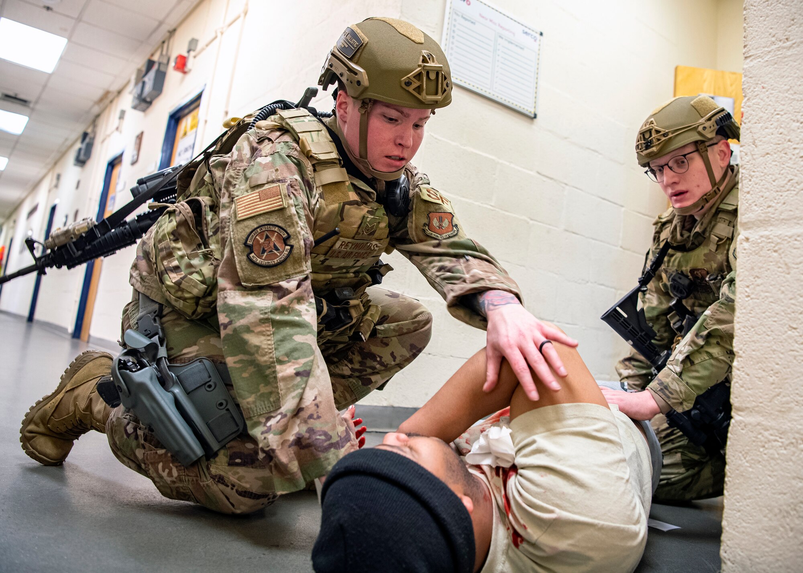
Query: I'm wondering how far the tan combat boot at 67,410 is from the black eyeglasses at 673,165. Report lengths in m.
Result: 1.391m
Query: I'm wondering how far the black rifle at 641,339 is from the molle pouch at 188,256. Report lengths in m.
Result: 1.098m
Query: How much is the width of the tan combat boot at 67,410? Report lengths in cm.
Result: 13.0cm
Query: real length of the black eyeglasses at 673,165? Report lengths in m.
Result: 0.181m
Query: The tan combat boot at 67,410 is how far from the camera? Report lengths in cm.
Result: 120.1cm
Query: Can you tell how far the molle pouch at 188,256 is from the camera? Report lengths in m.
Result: 1.125m
